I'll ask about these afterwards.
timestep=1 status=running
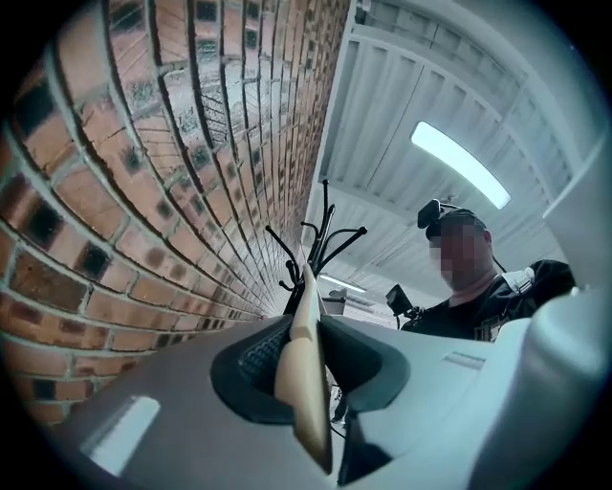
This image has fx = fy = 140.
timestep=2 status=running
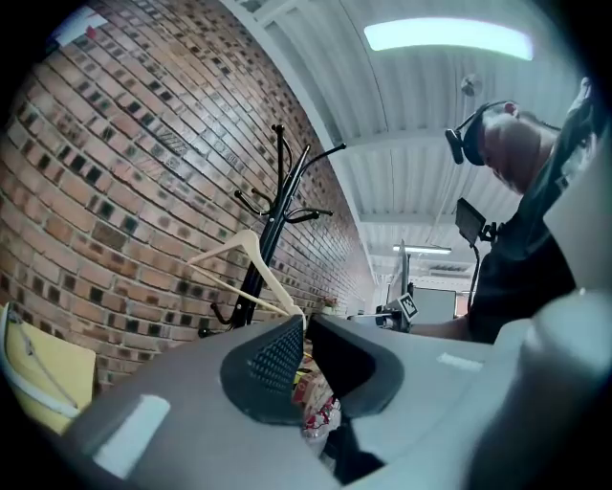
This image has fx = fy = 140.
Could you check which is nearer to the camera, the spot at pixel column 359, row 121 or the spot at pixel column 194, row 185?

spot at pixel column 194, row 185

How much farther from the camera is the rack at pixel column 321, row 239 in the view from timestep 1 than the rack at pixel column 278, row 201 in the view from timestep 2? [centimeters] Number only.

11

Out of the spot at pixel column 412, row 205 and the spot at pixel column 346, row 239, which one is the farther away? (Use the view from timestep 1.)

spot at pixel column 346, row 239

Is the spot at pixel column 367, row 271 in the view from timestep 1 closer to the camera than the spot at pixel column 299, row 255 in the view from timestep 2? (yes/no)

No

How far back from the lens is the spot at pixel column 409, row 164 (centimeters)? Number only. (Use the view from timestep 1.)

119

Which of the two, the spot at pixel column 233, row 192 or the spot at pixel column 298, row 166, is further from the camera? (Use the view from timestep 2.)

spot at pixel column 233, row 192

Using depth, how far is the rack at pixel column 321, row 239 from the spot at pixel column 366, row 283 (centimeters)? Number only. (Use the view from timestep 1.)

365

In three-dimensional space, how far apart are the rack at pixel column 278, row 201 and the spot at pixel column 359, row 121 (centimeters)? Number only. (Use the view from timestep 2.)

154

